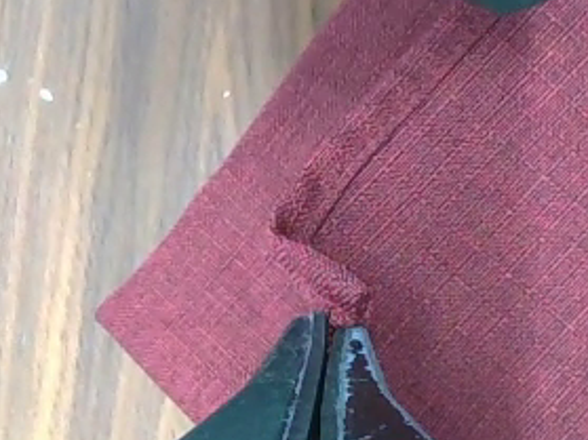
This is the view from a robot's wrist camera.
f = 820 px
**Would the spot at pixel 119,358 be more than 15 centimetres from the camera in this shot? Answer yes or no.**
yes

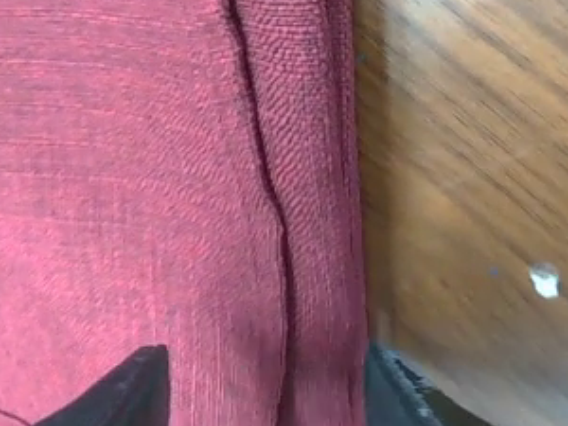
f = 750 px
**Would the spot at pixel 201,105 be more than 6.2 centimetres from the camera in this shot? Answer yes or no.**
yes

